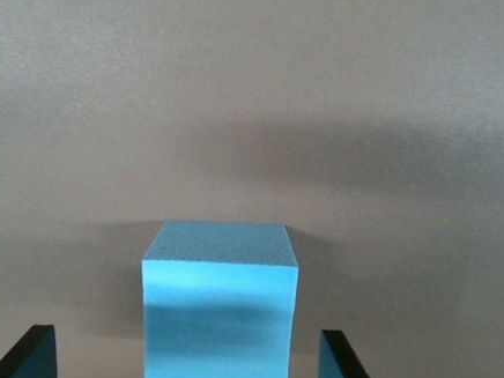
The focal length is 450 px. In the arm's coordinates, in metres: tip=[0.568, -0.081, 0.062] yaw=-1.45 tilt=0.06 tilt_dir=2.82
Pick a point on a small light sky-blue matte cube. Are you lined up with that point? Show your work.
Small light sky-blue matte cube: at (219, 279)
Spot straight below the gripper: (189, 346)
Gap right in the picture ≈ 0.011 m
Gap up in the picture ≈ 0.028 m
Picture right, in the arm's axes = (cos(yaw), sin(yaw)) = (cos(-1.45), sin(-1.45)) = (0.121, -0.993)
Picture up, in the arm's axes = (-sin(yaw), cos(yaw)) = (0.993, 0.121)
Move = gap right · picture right + gap up · picture up = 0.011 · (0.121, -0.993) + 0.028 · (0.993, 0.121) = (0.029, -0.008) m
Goal = tip + move = (0.568, -0.081) + (0.029, -0.008) = (0.597, -0.089) m
Distance to move = √(0.029² + (-0.008)²) = 0.030 m
Lined up (within 0.02 m)? 0.030 ≥ 0.02, so no
